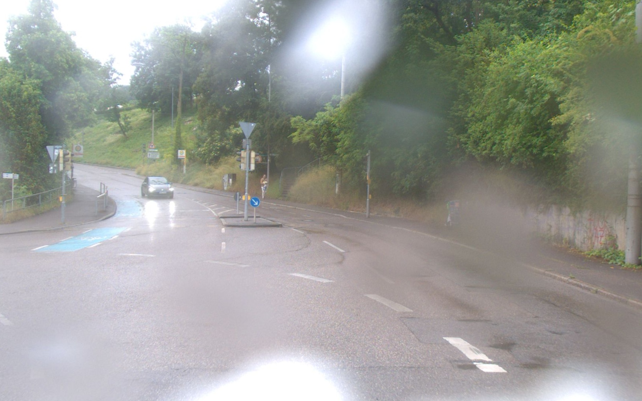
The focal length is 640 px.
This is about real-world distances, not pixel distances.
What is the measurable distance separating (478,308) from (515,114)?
10780 millimetres

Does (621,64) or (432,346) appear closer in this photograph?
(432,346)

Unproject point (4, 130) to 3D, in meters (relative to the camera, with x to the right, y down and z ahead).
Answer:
(-15.84, -3.36, 32.78)

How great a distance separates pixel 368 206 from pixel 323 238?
1609cm

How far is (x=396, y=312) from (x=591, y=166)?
9870 millimetres

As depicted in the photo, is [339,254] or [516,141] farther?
[516,141]

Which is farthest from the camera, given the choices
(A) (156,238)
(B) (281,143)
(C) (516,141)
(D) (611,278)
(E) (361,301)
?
(B) (281,143)

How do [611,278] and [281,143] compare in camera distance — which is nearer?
[611,278]

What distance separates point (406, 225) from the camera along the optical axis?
27.4 metres

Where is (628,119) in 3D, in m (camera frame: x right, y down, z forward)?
(6.56, -1.64, 13.39)

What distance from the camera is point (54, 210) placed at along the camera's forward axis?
34383mm

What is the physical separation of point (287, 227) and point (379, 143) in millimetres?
8551

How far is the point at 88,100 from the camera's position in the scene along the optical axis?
38030 mm

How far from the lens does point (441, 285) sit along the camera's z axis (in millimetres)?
11612

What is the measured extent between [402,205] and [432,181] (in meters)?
3.26

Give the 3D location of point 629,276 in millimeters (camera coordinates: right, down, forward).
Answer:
(5867, 1384, 11952)

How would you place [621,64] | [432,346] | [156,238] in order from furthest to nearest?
[156,238], [621,64], [432,346]

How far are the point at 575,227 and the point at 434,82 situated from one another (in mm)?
12273

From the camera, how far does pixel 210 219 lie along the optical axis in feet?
102

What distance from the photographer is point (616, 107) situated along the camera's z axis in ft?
47.3

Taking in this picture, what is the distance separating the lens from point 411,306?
368 inches

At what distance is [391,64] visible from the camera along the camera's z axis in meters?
31.0

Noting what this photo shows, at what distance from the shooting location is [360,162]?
38.1 m
